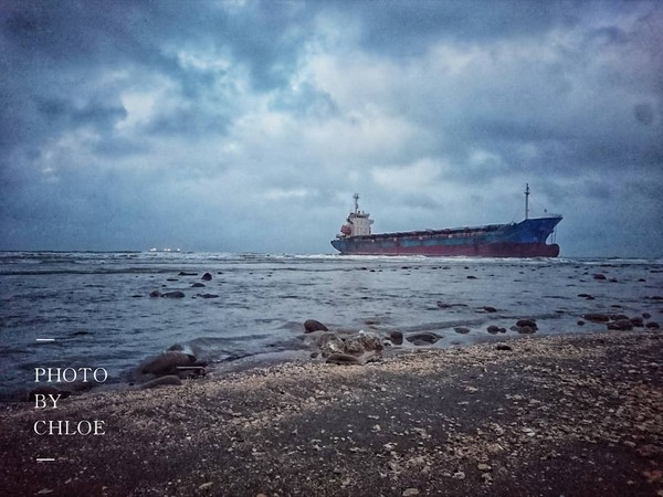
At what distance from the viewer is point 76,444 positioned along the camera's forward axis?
2721 millimetres

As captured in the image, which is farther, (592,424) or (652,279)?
(652,279)

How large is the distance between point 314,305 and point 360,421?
8.16 metres

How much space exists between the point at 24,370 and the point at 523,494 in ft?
20.2

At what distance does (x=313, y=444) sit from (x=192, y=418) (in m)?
1.25

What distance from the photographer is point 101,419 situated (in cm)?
319

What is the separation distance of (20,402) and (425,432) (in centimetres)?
432

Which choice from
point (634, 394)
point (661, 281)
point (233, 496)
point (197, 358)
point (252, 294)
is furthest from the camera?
point (661, 281)

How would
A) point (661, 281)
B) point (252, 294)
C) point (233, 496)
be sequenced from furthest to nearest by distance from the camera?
point (661, 281) > point (252, 294) > point (233, 496)

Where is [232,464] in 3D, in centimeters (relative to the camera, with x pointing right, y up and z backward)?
(-70, -154, -243)

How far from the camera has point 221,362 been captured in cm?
545

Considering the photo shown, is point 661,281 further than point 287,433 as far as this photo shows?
Yes

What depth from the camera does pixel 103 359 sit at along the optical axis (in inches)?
216

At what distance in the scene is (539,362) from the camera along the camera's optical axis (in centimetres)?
491

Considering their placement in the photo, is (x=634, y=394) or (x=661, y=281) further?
(x=661, y=281)

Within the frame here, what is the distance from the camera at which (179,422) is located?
3.11m

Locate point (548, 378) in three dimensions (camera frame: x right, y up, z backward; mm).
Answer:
(2700, -1615, -4254)

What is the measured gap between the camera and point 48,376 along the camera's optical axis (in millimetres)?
4641

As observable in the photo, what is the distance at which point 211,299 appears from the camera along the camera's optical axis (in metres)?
12.0

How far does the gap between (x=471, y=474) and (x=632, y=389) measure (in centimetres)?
283

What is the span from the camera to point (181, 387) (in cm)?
415

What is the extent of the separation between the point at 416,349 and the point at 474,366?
1448 millimetres

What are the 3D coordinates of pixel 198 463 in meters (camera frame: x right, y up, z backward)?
(-0.95, -1.53, -2.44)
